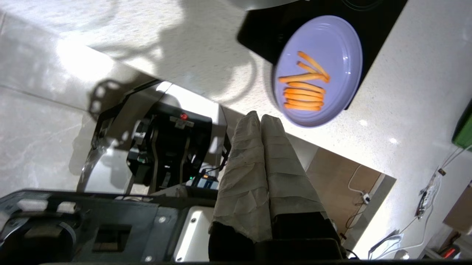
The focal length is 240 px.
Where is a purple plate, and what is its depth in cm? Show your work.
Position in the image: (325, 38)
Edges: (296, 123), (341, 18)
Apparent size = √((341 - 296)² + (123 - 18)²) = 114 px
True size ≈ 19.6 cm
Depth = focal length · true size / apparent size = 240 · 19.6 / 114 = 41.3 cm
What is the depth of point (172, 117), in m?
0.99
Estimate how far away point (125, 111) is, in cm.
90.3
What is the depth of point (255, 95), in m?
0.43
